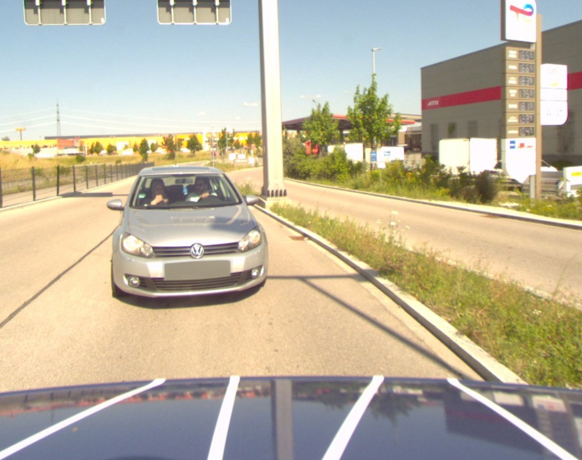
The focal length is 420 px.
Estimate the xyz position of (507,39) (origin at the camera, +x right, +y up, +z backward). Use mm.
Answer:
(6041, 5453, -12318)

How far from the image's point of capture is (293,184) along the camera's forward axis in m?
24.9

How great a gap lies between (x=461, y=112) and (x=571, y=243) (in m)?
31.4

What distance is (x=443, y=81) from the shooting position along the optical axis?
126 feet

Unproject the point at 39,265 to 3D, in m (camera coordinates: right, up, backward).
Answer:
(-4.13, -0.58, -6.59)

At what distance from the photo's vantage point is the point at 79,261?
6893 mm

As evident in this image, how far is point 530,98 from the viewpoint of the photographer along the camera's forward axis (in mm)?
13340

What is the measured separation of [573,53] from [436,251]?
2680 cm

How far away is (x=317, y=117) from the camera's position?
28633 millimetres

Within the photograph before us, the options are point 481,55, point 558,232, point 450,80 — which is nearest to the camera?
point 558,232

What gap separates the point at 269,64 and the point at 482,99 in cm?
2779

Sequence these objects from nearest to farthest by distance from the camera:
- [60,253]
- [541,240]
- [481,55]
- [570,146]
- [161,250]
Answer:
[161,250] < [60,253] < [541,240] < [570,146] < [481,55]

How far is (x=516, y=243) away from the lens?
340 inches

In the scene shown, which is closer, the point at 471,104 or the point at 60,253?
the point at 60,253

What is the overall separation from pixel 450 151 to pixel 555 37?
13429 mm

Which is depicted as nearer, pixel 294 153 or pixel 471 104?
pixel 294 153

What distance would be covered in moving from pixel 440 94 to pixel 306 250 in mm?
36086

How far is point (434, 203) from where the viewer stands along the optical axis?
14.5 meters

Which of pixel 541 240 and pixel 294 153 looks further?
pixel 294 153

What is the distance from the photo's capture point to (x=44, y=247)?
7.98 meters

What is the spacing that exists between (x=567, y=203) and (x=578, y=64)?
791 inches

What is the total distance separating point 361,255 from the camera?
22.2 ft

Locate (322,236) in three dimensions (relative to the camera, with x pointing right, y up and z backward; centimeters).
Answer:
(54, -8, -848)
